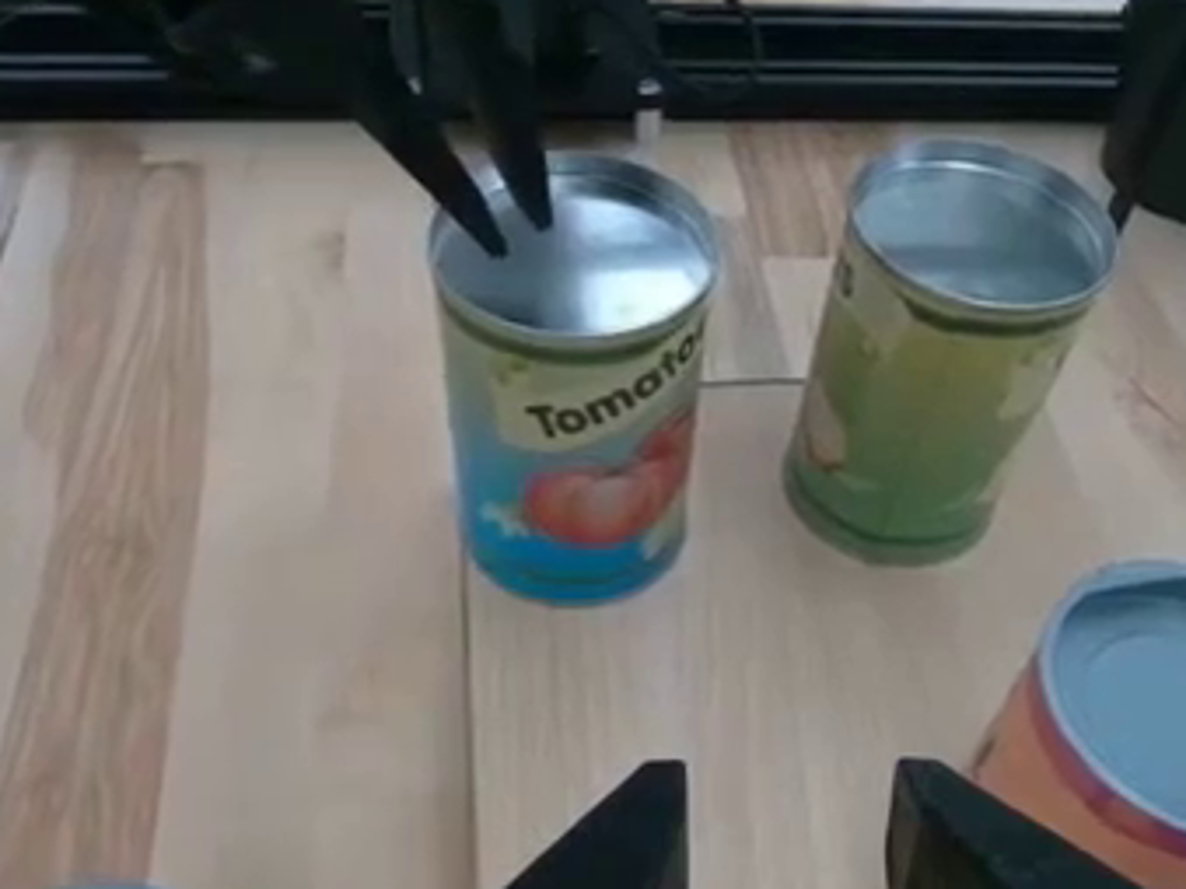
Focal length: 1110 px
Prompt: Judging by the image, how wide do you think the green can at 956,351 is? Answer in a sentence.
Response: That'd be about 6.3 cm.

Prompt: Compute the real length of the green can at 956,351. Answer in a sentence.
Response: It's about 11.5 cm long.

